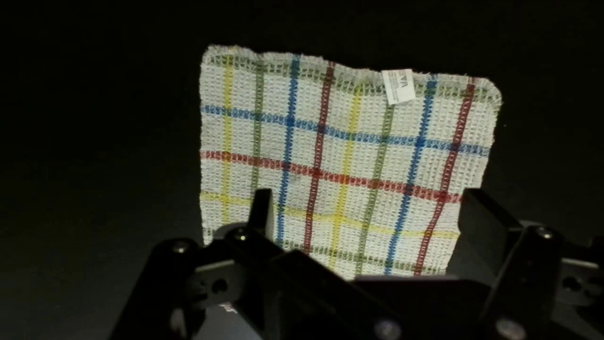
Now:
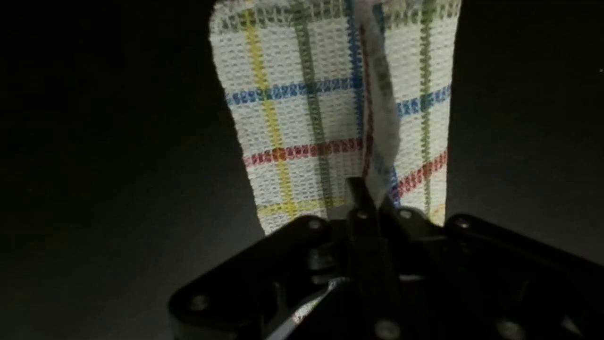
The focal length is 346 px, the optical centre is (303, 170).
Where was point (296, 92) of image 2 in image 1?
[248, 117]
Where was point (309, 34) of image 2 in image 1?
[264, 81]
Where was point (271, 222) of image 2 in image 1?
[207, 205]
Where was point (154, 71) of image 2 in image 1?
[158, 76]
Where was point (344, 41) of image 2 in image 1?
[286, 93]
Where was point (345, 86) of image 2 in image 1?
[281, 122]
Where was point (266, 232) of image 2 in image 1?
[202, 212]
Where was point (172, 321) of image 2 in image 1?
on the gripper
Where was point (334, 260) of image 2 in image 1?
on the gripper
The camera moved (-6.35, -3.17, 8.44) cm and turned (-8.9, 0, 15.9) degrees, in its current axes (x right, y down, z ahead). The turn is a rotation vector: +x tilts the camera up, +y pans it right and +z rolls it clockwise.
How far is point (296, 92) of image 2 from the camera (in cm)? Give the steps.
Same point in image 1: (248, 117)
Lens distortion: small
Corrected for the turn = (248, 117) rotated by (8.9, 0, -15.9) degrees = (226, 79)
Disparity in x = 226 - 296 = -70 px
Pixels from centre = 226 - 303 = -77 px
Depth = (focal length * move right - pixels from centre * move ahead) / disparity = (346 * (-6.35) - (-77) * 8.44) / (-70) = (-2197.1 - (-649.88)) / (-70) = -1547.22 / (-70) = 22.1 cm
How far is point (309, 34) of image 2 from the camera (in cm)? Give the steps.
Same point in image 1: (264, 81)
Lens distortion: small
Corrected for the turn = (264, 81) rotated by (8.9, 0, -15.9) degrees = (230, 37)
Disparity in x = 230 - 309 = -79 px
Pixels from centre = 230 - 303 = -73 px
Depth = (focal length * move right - pixels from centre * move ahead) / disparity = (346 * (-6.35) - (-73) * 8.44) / (-79) = (-2197.1 - (-616.12)) / (-79) = -1580.98 / (-79) = 20.0 cm
